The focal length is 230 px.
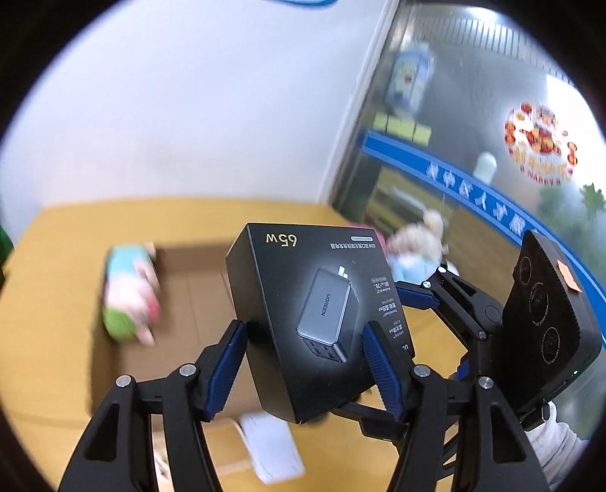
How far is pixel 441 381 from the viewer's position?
62 mm

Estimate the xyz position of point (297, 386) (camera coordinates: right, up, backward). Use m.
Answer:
(-0.003, -0.054, -0.090)

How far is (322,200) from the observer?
1170mm

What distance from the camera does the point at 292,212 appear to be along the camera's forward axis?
3.145 ft

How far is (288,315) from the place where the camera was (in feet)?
0.328

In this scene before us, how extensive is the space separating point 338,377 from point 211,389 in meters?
0.060

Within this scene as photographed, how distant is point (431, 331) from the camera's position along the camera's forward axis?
0.574m

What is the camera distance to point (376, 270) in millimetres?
135

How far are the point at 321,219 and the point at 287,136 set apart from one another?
386mm

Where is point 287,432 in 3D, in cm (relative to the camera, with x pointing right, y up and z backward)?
(-2.4, -23.8, -25.8)

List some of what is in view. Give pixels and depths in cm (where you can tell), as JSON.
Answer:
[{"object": "wooden table", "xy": [57, 242]}, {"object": "open cardboard box", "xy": [189, 302], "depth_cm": 41.1}, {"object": "plush pig", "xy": [128, 295], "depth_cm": 26.8}, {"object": "black UGREEN charger box", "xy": [318, 321], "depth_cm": 10.1}]

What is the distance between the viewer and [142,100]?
0.485 metres

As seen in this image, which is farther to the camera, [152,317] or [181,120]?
[181,120]

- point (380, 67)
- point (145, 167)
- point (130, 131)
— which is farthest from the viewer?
point (380, 67)

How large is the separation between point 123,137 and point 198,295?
641 millimetres

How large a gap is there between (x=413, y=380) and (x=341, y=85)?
110.2cm

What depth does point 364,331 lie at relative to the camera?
0.107 metres

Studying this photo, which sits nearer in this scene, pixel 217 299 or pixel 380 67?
pixel 217 299
